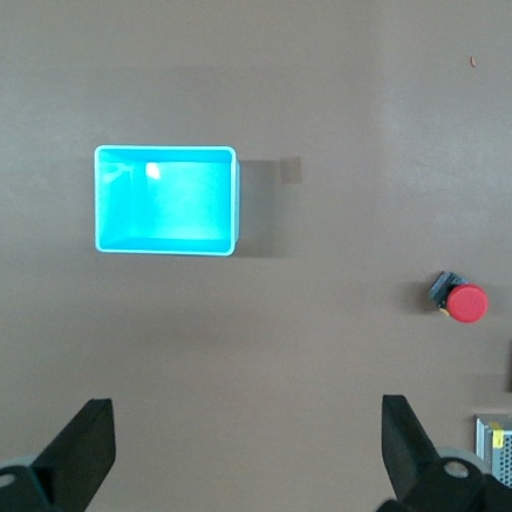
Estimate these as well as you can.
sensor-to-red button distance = 44.7 cm
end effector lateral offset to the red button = right by 19.5 cm
